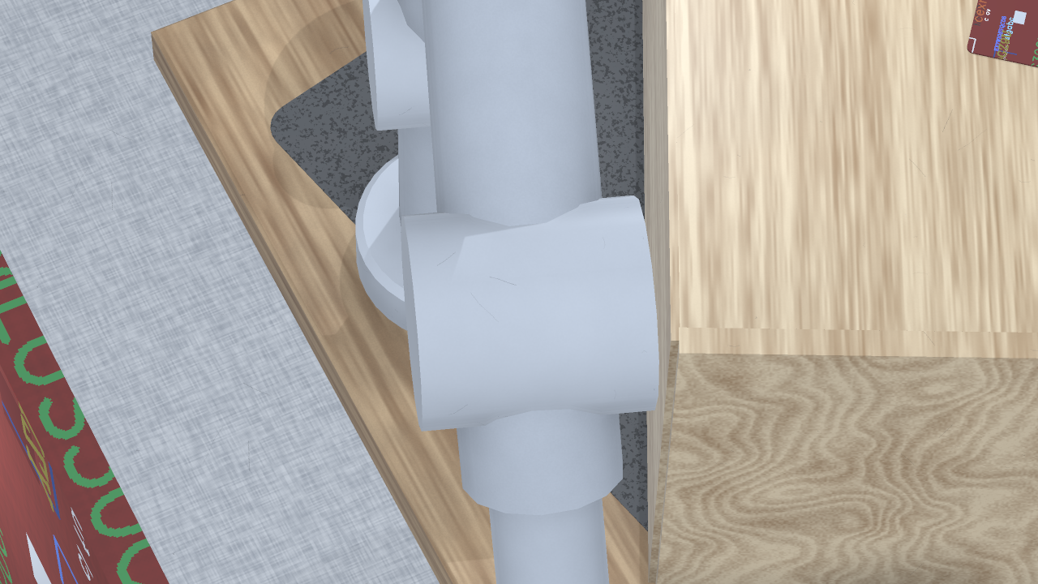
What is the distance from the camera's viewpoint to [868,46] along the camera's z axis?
1.86 m

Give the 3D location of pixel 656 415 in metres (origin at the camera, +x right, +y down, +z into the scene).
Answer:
(0.065, 0.058, 1.914)

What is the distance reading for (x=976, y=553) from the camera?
6.338 feet

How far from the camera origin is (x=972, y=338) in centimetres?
178.2

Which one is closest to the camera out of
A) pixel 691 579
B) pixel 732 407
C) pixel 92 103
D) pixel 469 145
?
pixel 469 145

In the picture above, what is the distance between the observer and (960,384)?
1797 mm

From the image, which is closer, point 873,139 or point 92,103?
point 873,139

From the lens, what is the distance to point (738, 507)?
6.216 feet

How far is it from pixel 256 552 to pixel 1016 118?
107.8 cm

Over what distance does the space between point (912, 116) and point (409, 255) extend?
0.42 m

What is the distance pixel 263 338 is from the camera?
289.9 cm

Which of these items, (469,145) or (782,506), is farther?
(782,506)

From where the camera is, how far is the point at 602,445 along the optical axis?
1530 mm

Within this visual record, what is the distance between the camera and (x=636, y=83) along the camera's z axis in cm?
212.9

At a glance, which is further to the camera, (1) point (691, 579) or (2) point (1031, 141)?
(1) point (691, 579)

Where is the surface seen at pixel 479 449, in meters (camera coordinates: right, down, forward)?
(-0.015, 0.060, 1.529)

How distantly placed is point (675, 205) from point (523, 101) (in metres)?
0.31

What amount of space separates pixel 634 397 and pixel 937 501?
1.354 feet

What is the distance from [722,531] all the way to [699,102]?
21.2cm

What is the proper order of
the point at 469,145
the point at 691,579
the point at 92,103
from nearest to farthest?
the point at 469,145, the point at 691,579, the point at 92,103

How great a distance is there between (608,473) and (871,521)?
392 millimetres

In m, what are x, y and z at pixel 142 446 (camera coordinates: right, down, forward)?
(-0.265, 0.109, 2.851)

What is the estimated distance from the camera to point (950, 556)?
1935 millimetres
